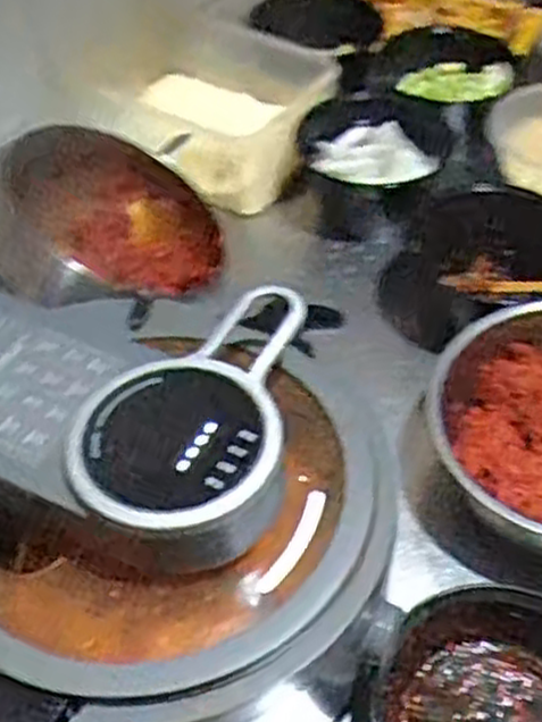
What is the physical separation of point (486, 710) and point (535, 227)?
47.9cm

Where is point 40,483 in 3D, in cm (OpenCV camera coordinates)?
(-12.5, 6.7, 49.9)

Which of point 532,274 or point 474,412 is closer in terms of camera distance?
point 474,412

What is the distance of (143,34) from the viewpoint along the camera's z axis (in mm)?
1190

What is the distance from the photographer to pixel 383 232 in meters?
0.95

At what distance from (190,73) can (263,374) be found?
788 mm

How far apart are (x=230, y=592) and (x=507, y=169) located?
0.69 meters

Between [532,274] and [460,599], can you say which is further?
[532,274]

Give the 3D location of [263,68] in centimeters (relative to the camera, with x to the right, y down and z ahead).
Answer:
(-0.7, -36.4, 115.2)

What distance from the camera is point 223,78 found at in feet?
3.92

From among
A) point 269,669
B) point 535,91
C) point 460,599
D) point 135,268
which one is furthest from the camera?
point 535,91

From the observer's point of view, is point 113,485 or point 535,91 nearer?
point 113,485

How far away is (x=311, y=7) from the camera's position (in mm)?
1114

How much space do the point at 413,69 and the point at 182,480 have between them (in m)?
0.79

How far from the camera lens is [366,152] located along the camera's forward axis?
990mm

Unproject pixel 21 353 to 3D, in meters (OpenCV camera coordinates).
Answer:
(-0.153, -0.004, 0.570)

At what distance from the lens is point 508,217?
0.89 metres

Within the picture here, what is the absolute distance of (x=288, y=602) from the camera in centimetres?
49.7

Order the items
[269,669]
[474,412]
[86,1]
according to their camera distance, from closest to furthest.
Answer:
[269,669]
[474,412]
[86,1]

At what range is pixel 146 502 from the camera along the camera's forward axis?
0.48 metres

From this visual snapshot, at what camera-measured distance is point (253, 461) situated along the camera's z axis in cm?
49.5

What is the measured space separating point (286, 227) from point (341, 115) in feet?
0.50

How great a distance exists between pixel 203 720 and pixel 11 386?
0.23 m
